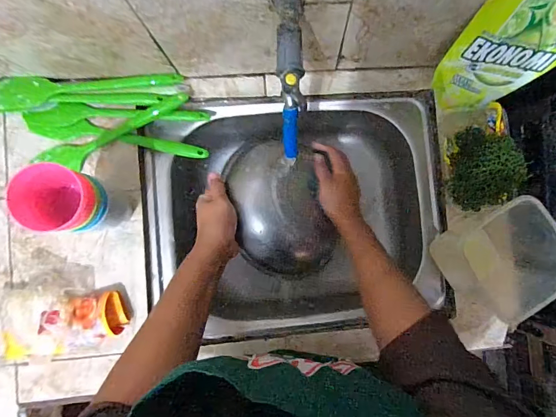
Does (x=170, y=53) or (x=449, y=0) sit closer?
(x=449, y=0)

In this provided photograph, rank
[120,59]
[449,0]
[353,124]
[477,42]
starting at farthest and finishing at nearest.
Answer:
1. [353,124]
2. [120,59]
3. [477,42]
4. [449,0]

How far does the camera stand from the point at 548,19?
401mm

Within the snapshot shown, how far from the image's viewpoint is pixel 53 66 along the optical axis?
22.20 inches

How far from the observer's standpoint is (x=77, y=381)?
1.871 feet

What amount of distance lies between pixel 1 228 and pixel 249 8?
0.491m

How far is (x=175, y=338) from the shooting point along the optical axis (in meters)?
0.432

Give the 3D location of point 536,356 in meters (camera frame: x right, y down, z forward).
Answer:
(0.422, 0.242, 0.508)

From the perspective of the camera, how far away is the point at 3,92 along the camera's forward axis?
1.900ft

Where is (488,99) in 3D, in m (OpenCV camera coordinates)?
(0.343, -0.176, 0.530)

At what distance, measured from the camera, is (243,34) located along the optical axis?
18.91 inches

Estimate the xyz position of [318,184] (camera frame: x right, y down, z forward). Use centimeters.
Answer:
(6.7, -3.7, 55.2)

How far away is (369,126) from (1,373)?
0.714 metres

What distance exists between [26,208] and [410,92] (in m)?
0.568

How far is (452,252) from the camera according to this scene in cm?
55.6

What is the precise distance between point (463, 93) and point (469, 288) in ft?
1.046

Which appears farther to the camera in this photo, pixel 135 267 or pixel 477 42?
pixel 135 267

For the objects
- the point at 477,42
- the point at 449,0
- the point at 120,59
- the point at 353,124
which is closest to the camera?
the point at 449,0

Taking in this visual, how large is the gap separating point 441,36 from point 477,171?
20.3cm

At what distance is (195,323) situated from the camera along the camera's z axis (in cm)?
45.1

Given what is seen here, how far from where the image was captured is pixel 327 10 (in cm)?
43.3

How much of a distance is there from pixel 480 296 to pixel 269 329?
361 millimetres
